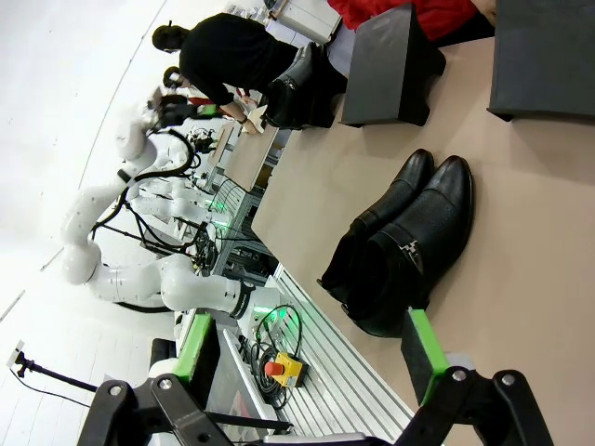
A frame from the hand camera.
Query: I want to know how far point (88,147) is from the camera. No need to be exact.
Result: 3.6 m
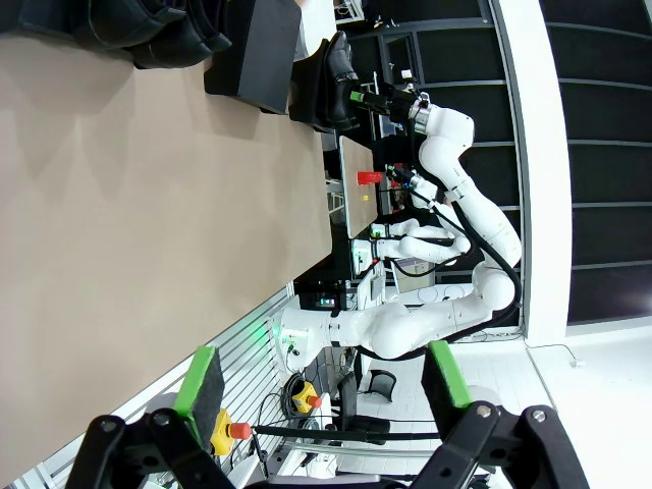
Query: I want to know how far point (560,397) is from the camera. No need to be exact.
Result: 2.7 m
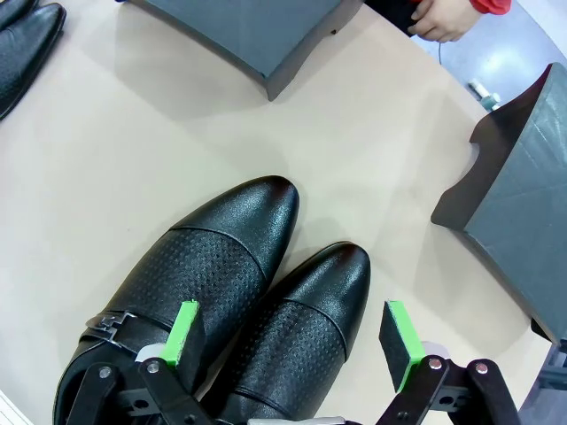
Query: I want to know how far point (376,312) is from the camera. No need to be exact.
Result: 0.3 m
